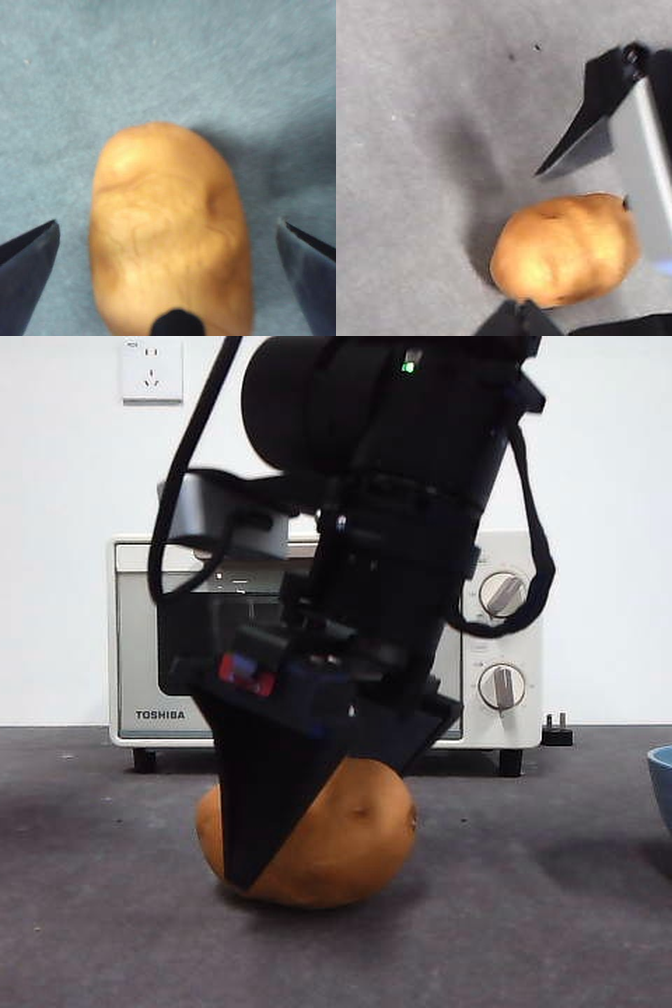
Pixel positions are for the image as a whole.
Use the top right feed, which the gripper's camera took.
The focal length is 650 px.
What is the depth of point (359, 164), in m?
0.370
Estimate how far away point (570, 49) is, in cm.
47.1
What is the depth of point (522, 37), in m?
0.455
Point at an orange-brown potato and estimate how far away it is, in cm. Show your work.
Location: (565, 249)
Endpoints: (551, 198), (574, 303)
Apparent size = sqrt((574 - 551)^2 + (303 - 198)^2) = 107 px
True size: about 5.9 cm
Distance = focal length * true size / apparent size = 650 * 5.9 / 107 = 35.8 cm
